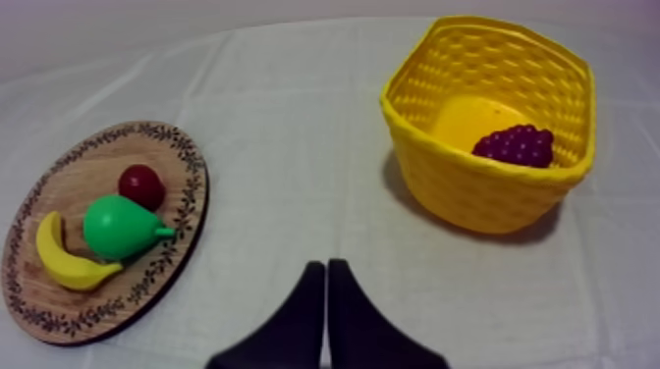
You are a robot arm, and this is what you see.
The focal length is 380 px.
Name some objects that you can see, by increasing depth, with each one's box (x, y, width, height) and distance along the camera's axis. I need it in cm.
- round wooden tray: [2, 122, 206, 223]; 29.4 cm
- yellow toy banana: [36, 211, 87, 79]; 30.0 cm
- green toy pear: [83, 194, 92, 67]; 30.8 cm
- red toy fruit: [472, 125, 82, 43]; 33.8 cm
- red toy fruit: [119, 165, 46, 46]; 35.3 cm
- yellow basket: [380, 17, 215, 217]; 42.6 cm

